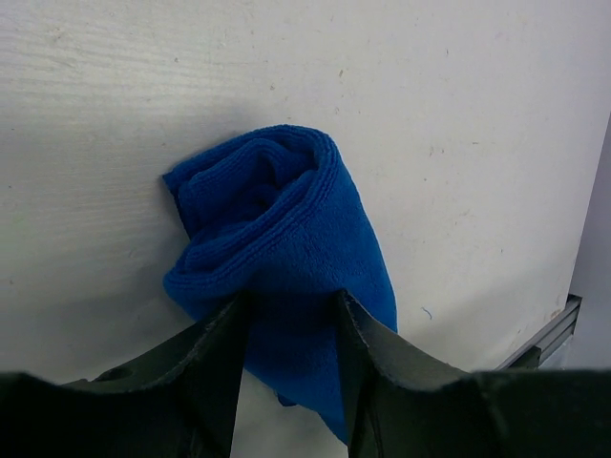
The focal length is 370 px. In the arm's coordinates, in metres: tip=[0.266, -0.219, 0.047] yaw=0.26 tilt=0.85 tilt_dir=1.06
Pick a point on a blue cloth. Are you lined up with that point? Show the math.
Blue cloth: pixel (274, 218)
Spot straight below the gripper: (291, 293)
Error right in the picture ≈ -0.010 m
Error up in the picture ≈ 0.033 m
Picture right, in the arm's axes = (cos(yaw), sin(yaw)) = (cos(0.26), sin(0.26)) = (0.966, 0.257)
Picture up, in the arm's axes = (-sin(yaw), cos(yaw)) = (-0.257, 0.966)
Move = error right × picture right + error up × picture up = -0.010 × (0.966, 0.257) + 0.033 × (-0.257, 0.966) = (-0.018, 0.029) m
Target = tip + move = (0.266, -0.219) + (-0.018, 0.029) = (0.248, -0.190) m
Length of the move = √((-0.018)² + 0.029²) = 0.034 m
Lined up (within 0.02 m)? 0.034 ≥ 0.02, so no
